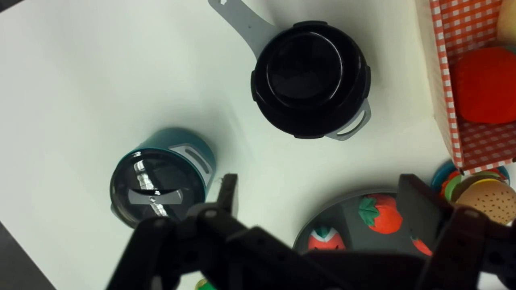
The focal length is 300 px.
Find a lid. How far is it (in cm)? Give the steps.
Pixel: (156, 187)
Opposite edges: (110, 192), (201, 178)
Apparent size = sqrt((201 - 110)^2 + (192 - 178)^2) = 92 px
Physical size: about 11.3 cm
Distance = focal length * physical size / apparent size = 300 * 11.3 / 92 = 36.8 cm
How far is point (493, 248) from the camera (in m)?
0.112
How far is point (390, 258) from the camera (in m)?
0.094
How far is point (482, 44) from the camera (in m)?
0.333
